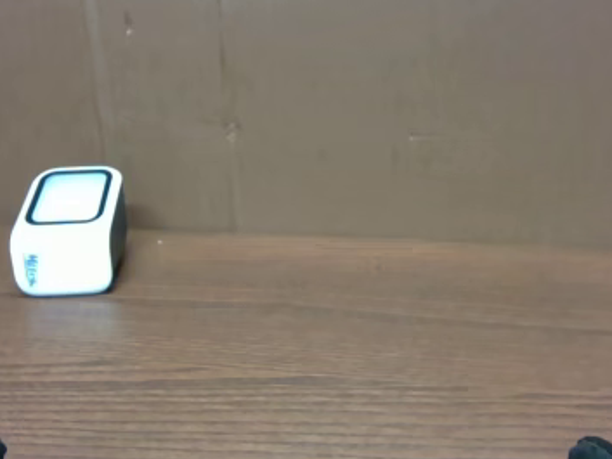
Between point (385, 380) and point (451, 26), the nearer to the camera turns out to be point (385, 380).
The actual distance between point (80, 158) and point (451, 26) is close to 43 cm.
Depth-wise, of point (481, 426) and point (80, 158), the nearer is point (481, 426).
Measured from the camera, point (598, 380) is 40 cm away.
The camera sees point (14, 433) at a depth of 35 cm.
Along the camera's viewing axis, point (153, 109) is 62 cm out.
Straight-line distance, point (385, 380) to point (598, 380): 15 cm.
